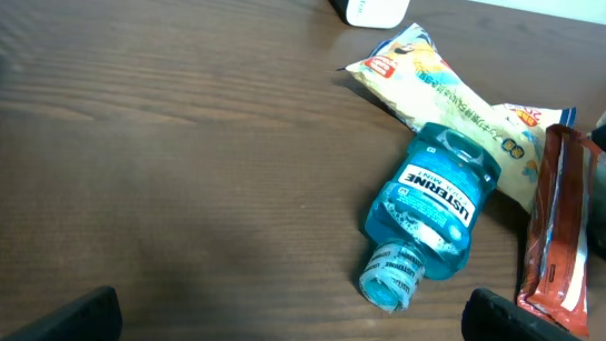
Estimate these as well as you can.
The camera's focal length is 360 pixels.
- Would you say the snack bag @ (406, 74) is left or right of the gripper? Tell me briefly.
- For alignment with the snack bag @ (406, 74), the direction of travel is right.
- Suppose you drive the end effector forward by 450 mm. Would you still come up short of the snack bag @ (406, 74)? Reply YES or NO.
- NO.
